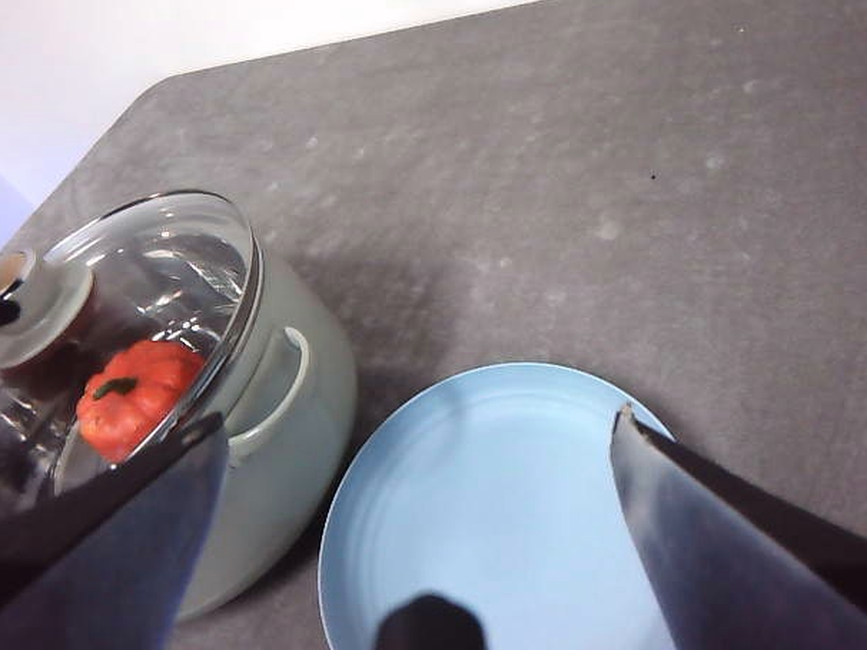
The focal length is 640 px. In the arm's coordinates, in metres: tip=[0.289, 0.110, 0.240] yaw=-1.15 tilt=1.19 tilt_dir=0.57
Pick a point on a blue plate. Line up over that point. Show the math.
Blue plate: pixel (510, 491)
Where the gripper would land: below the image
Gap right in the image ≈ -0.023 m
Gap up in the image ≈ 0.107 m
Image right, in the arm's axes = (cos(yaw), sin(yaw)) = (cos(-1.15), sin(-1.15)) = (0.408, -0.913)
Image up, in the arm's axes = (-sin(yaw), cos(yaw)) = (0.913, 0.408)
Move = gap right · image right + gap up · image up = -0.023 · (0.408, -0.913) + 0.107 · (0.913, 0.408) = (0.088, 0.065) m
New position = tip + move = (0.289, 0.110) + (0.088, 0.065) = (0.377, 0.175) m
Distance to move = √(0.088² + 0.065²) = 0.109 m
Lined up before the move (within 0.02 m)? 0.109 ≥ 0.02, so no
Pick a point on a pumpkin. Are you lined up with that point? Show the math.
Pumpkin: pixel (136, 393)
Where the gripper would land: below the image
Gap right in the image ≈ -0.217 m
Gap up in the image ≈ 0.154 m
Image right, in the arm's axes = (cos(yaw), sin(yaw)) = (cos(-1.15), sin(-1.15)) = (0.408, -0.913)
Image up, in the arm's axes = (-sin(yaw), cos(yaw)) = (0.913, 0.408)
Move = gap right · image right + gap up · image up = -0.217 · (0.408, -0.913) + 0.154 · (0.913, 0.408) = (0.052, 0.261) m
New position = tip + move = (0.289, 0.110) + (0.052, 0.261) = (0.341, 0.371) m
Distance to move = √(0.052² + 0.261²) = 0.266 m
Lined up (within 0.02 m)? 0.266 ≥ 0.02, so no
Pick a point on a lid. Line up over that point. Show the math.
Lid: pixel (166, 278)
Where the gripper would land: below the image
Gap right in the image ≈ -0.236 m
Gap up in the image ≈ 0.263 m
Image right, in the arm's axes = (cos(yaw), sin(yaw)) = (cos(-1.15), sin(-1.15)) = (0.408, -0.913)
Image up, in the arm's axes = (-sin(yaw), cos(yaw)) = (0.913, 0.408)
Move = gap right · image right + gap up · image up = -0.236 · (0.408, -0.913) + 0.263 · (0.913, 0.408) = (0.144, 0.323) m
New position = tip + move = (0.289, 0.110) + (0.144, 0.323) = (0.433, 0.433) m
Distance to move = √(0.144² + 0.323²) = 0.354 m
Lined up before the move (within 0.02 m)? 0.354 ≥ 0.02, so no
